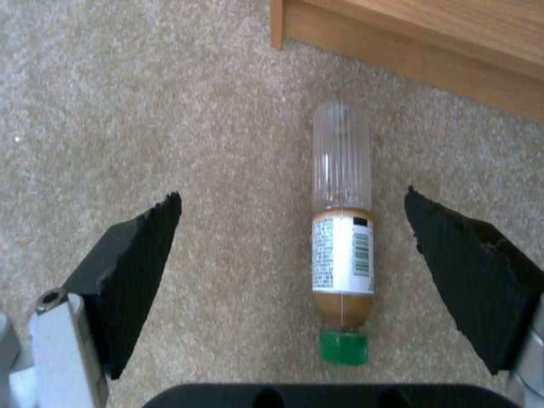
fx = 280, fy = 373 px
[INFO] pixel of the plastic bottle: 343,226
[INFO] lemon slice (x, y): not visible
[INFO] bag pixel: bag not found
